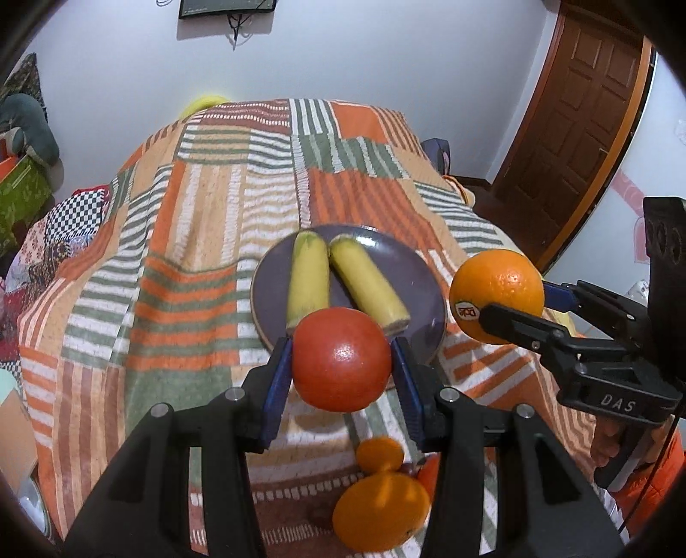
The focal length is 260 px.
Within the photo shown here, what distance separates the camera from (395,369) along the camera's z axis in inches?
4.19

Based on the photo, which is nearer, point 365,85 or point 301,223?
point 301,223

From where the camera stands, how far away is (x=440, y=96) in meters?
1.256

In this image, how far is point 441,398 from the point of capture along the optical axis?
0.074 meters

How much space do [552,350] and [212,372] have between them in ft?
0.774

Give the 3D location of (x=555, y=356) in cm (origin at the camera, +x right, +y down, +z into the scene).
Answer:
(9.8, 3.7, 8.9)

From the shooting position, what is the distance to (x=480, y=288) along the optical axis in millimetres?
140

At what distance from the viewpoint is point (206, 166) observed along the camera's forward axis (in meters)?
0.341

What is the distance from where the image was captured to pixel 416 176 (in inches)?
18.92

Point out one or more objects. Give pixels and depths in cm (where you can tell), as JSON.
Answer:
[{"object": "striped patchwork bedcover", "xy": [193, 241], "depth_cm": 27.3}, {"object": "dark plate", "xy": [418, 279], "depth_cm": 28.8}, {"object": "wooden door", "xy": [575, 125]}, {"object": "small mandarin", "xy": [380, 455], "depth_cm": 14.9}, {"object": "red tomato", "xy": [342, 359], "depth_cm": 10.1}]

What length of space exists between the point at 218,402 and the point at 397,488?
0.398 ft

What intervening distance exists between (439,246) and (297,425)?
285 millimetres

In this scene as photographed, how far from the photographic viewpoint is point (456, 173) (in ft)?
6.034

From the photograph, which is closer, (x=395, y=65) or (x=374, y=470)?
(x=374, y=470)

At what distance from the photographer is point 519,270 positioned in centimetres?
13.6

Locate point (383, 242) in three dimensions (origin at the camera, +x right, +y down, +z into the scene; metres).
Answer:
(0.047, -0.041, 0.311)

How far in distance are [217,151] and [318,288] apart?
30.8 centimetres

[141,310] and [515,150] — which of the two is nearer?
[141,310]
